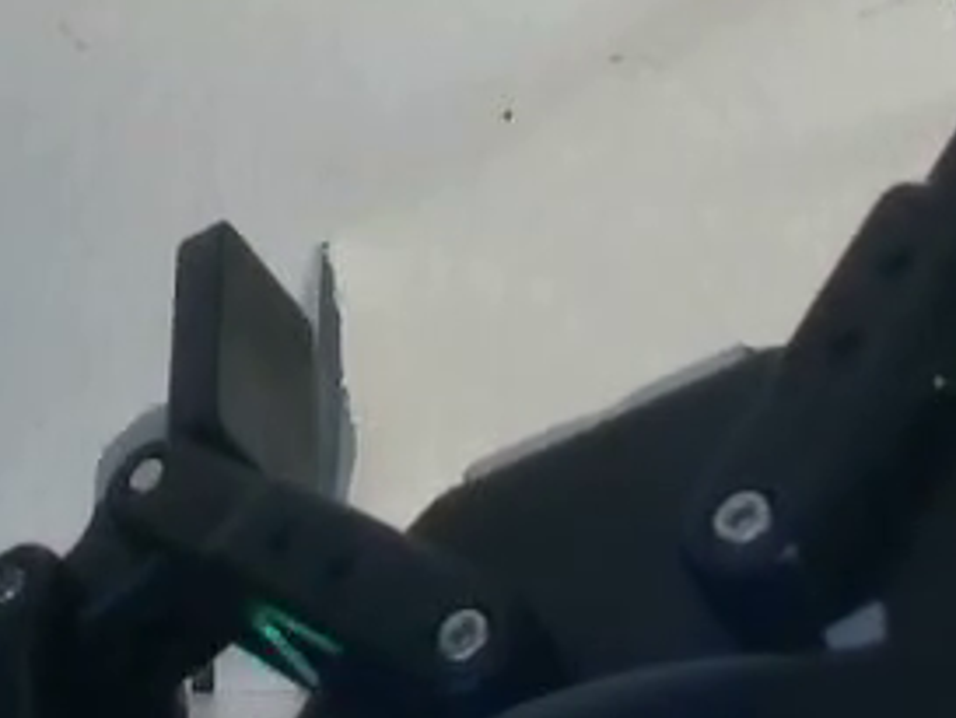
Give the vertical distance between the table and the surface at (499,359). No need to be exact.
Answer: 0 mm
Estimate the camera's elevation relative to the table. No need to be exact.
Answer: 511 mm
